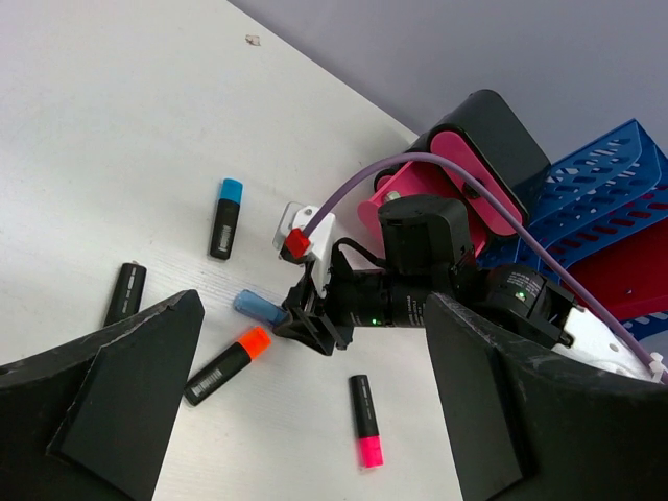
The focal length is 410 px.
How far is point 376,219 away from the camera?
58.2 cm

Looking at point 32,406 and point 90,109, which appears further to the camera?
point 90,109

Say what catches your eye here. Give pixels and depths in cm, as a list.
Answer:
- blue-capped marker (224, 217): 48.8 cm

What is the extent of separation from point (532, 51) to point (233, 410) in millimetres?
719

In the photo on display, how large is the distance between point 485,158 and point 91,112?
0.494m

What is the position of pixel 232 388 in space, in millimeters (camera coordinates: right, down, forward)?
(-98, 141, 429)

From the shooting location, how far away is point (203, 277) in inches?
18.09

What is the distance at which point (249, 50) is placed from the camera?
650 millimetres

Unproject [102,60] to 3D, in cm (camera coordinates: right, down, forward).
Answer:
(-27.2, -23.7, 49.4)

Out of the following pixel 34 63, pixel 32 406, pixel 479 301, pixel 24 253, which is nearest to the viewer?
pixel 32 406

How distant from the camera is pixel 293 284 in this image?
52.3 cm

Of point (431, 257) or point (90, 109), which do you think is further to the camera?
point (90, 109)

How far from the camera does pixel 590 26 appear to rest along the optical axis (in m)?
0.638

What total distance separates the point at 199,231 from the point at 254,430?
0.752 ft

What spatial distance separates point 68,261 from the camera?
0.389 m

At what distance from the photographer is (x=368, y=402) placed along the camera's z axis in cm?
49.9

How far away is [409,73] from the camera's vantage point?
0.748 metres

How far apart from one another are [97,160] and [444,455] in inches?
22.26
